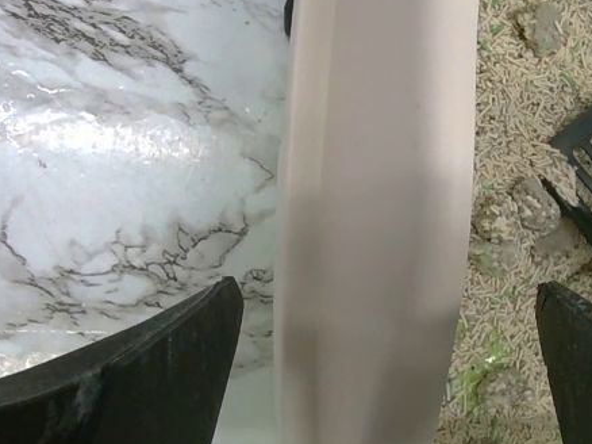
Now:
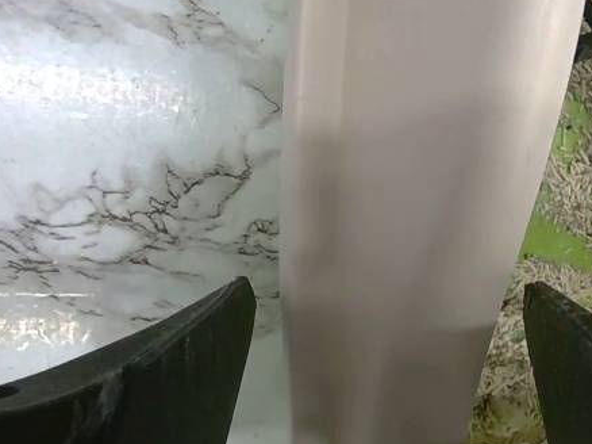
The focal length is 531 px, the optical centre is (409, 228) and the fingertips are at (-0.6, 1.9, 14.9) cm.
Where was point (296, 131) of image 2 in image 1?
[287, 191]
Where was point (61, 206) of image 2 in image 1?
[91, 258]
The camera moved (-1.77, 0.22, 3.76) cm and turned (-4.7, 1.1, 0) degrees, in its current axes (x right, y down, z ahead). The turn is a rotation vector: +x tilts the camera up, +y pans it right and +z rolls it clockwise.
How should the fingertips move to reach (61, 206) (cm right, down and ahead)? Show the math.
Match in image 1: (91, 258)
Lens distortion: small, but the point shifts too little to triangulate reliably
Depth by eye ≈ 18.5 cm
Right of the camera ≈ -12.3 cm
Down from the camera ≈ -0.8 cm
Offset = (right, down, depth) - fingertips = (-12.3, -0.8, 18.5) - (-0.6, 1.9, 14.9) = (-11.7, -2.7, 3.6) cm
Between the fingers? no
